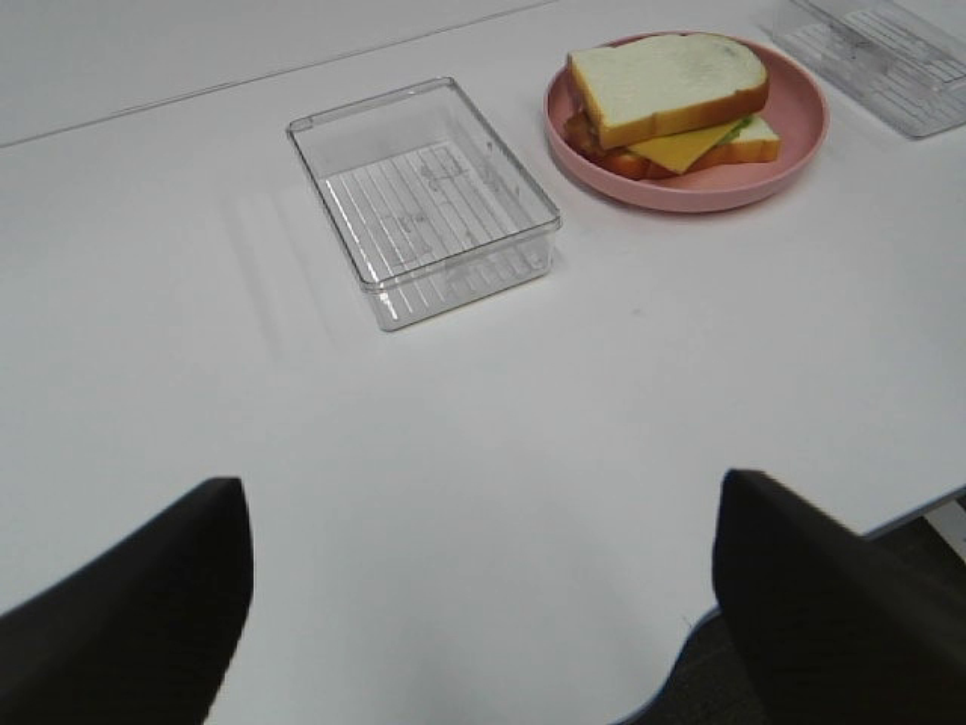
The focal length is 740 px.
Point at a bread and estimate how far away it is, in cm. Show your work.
Location: (652, 86)
Edges: (583, 102), (759, 61)
Size in the image = sqrt((759 - 583)**2 + (102 - 61)**2) = 181 px
Actual size ~ 13.6 cm
Distance = focal length * actual size / size in the image = 740 * 13.6 / 181 = 55.6 cm
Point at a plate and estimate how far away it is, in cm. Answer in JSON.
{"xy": [796, 109], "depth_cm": 57.6}
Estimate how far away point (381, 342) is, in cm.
46.9
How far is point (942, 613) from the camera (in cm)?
7.8
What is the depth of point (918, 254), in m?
0.494
